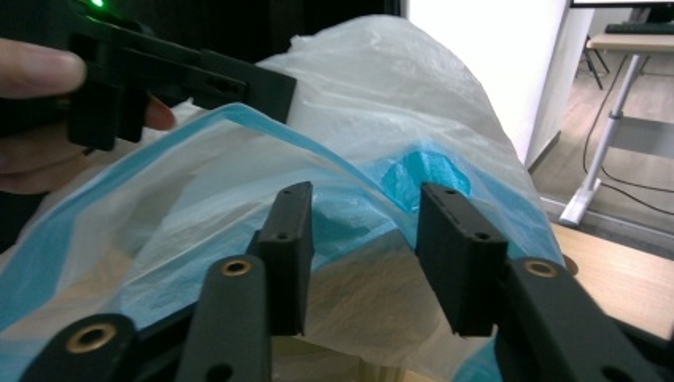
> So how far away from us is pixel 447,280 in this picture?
0.3 feet
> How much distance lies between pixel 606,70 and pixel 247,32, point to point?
13.9 feet
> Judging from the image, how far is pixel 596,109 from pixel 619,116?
5.2 feet
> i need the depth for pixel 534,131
5.4 feet
